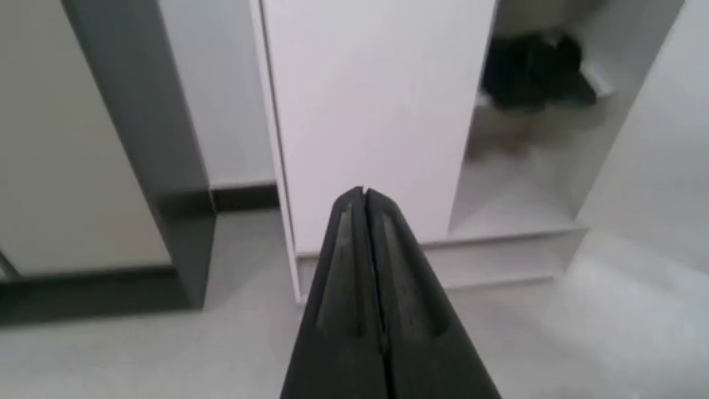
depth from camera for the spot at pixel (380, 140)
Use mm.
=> About 615 millimeters
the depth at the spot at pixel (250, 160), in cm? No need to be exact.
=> About 95 centimeters
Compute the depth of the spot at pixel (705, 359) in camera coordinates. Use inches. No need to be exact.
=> About 31 inches
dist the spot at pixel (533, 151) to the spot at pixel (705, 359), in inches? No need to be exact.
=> About 18 inches
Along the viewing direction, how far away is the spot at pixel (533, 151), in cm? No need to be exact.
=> About 94 centimeters
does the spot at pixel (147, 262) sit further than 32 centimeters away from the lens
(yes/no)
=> Yes
